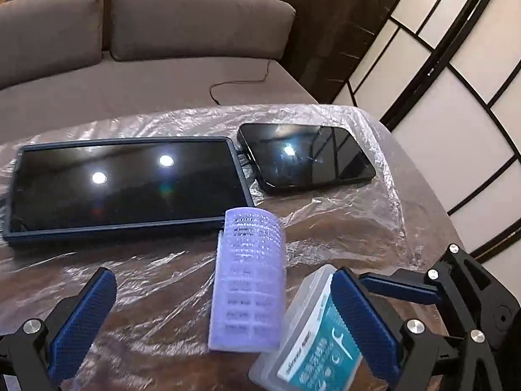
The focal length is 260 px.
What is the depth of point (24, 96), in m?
0.74
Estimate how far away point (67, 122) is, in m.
0.73
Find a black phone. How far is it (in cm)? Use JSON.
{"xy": [310, 157], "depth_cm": 21.7}
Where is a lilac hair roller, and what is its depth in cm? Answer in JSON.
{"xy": [248, 285], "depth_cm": 11.0}
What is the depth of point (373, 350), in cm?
6.5
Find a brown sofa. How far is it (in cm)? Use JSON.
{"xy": [95, 49], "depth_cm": 85.9}
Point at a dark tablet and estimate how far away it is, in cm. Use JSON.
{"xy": [125, 182], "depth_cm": 14.9}
